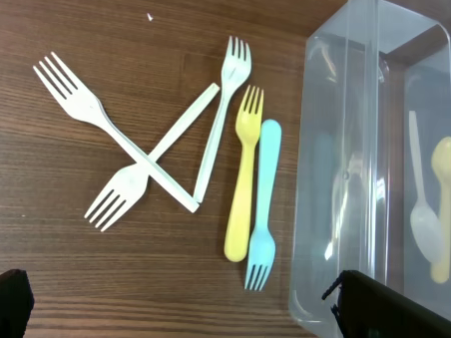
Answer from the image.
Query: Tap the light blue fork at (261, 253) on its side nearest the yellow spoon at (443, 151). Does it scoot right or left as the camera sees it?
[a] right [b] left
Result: b
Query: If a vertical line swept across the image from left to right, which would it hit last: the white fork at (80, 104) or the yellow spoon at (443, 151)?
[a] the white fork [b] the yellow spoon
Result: b
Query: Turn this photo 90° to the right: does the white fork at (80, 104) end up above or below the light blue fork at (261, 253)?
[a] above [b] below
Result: a
